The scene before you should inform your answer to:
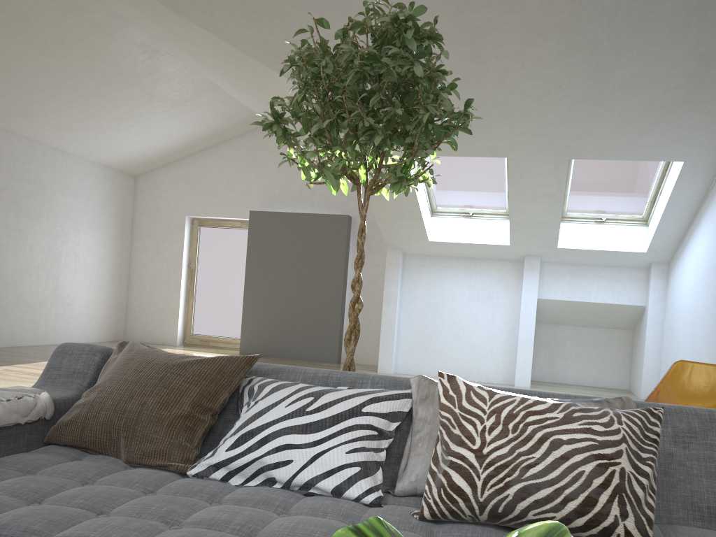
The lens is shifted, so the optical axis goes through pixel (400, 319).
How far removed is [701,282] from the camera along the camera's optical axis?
621cm

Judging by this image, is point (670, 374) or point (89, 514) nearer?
point (89, 514)

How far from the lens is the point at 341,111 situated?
2242 mm

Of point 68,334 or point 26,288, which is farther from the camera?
point 68,334

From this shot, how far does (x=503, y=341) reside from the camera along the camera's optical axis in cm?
831

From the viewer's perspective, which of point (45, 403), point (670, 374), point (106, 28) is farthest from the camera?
point (106, 28)

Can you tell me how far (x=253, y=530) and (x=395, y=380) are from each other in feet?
2.32

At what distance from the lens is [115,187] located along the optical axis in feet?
32.6

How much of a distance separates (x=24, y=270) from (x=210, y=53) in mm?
4324

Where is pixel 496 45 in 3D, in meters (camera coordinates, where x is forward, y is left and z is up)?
(4.88, -0.75, 2.16)

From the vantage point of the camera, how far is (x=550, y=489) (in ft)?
4.42

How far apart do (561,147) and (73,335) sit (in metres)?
7.51

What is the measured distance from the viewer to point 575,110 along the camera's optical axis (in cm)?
542

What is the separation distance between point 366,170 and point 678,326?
5.63 m

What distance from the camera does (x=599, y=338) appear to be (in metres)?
8.85

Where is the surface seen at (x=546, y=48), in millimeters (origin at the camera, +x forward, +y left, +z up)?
(4835, -1134, 2115)

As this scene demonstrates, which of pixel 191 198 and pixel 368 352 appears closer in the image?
pixel 368 352

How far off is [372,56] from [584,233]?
6212mm

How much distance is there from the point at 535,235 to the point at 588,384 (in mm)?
2572

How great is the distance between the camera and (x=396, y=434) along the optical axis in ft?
5.92

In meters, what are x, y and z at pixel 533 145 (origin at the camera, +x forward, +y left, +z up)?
(5.96, -1.28, 1.68)

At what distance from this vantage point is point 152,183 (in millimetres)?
10369

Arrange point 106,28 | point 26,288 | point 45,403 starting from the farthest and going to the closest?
point 26,288, point 106,28, point 45,403
